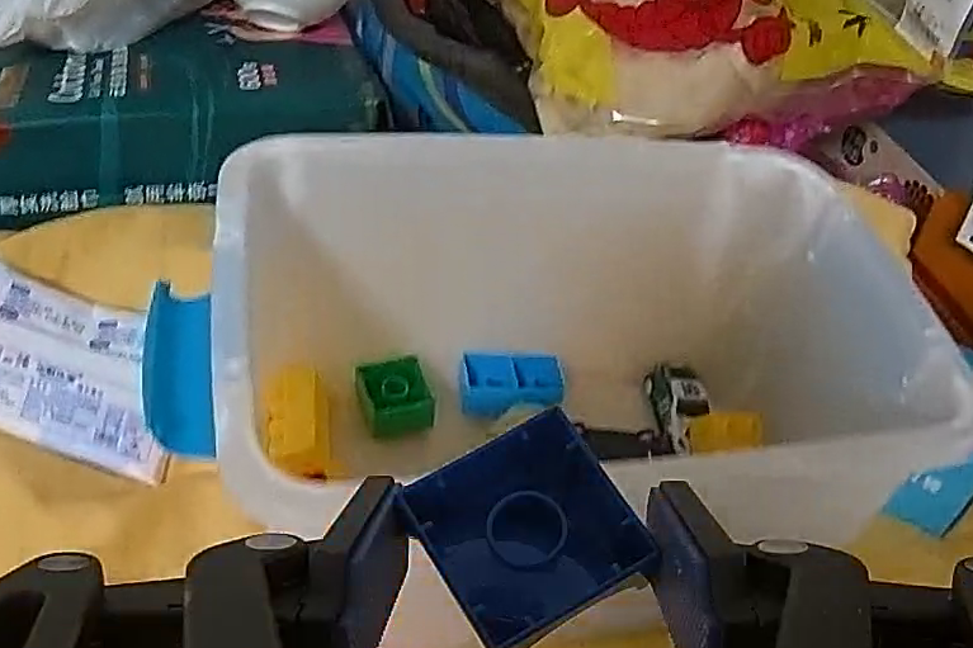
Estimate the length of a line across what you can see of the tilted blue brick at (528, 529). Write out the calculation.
Actual span ≈ 2.8 cm
Edges: (445, 583), (609, 479)
Span in pixels = sqrt((609 - 445)^2 + (583 - 479)^2) = 194 px
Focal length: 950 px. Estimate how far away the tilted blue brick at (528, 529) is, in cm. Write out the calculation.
Depth = focal length * actual span / span in pixels = 950 * 2.8 / 194 = 13.7 cm
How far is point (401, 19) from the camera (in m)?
0.526
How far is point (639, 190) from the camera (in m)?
0.406
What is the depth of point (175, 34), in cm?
52.5
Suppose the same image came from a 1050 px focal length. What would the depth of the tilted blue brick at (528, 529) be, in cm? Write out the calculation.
Depth = focal length * actual span / span in pixels = 1050 * 2.8 / 194 = 15.2 cm
